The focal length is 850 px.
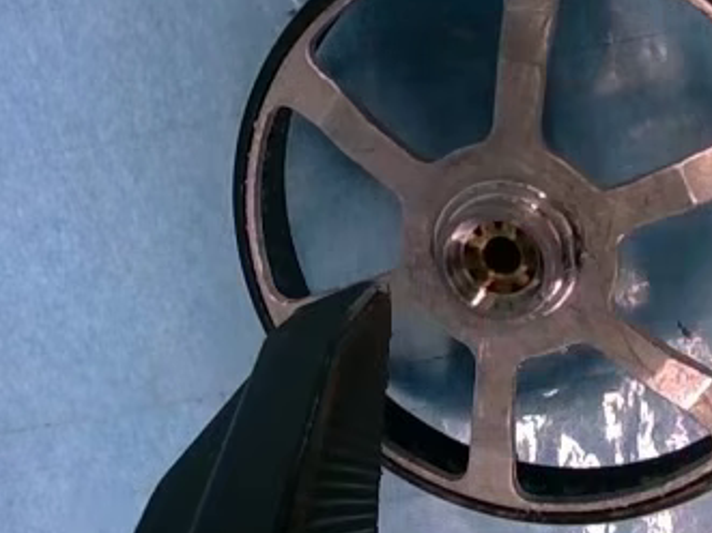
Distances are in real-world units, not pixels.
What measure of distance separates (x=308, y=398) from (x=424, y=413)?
0.077 m

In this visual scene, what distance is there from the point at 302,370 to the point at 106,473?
10.0cm

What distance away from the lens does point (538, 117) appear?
0.337 feet

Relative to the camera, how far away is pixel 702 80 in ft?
0.404

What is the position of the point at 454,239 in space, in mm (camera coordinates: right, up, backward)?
(12, 3, -106)

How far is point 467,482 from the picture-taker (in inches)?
4.77

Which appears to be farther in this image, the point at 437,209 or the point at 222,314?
the point at 222,314

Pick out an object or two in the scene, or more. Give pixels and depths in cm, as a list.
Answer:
- spoked rotor (536, 246): 10.4 cm

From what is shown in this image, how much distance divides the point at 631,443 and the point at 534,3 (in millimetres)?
84

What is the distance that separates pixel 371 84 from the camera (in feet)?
0.439

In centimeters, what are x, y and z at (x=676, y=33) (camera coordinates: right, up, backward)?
(4.9, 3.5, -12.2)

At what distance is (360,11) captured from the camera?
0.428 ft

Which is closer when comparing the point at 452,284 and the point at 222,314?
the point at 452,284

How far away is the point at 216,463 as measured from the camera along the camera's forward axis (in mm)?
75

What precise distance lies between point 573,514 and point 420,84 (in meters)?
0.068

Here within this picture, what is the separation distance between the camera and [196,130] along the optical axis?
5.66 inches

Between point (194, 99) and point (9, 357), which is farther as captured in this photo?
point (9, 357)

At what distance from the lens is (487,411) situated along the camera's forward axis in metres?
0.115
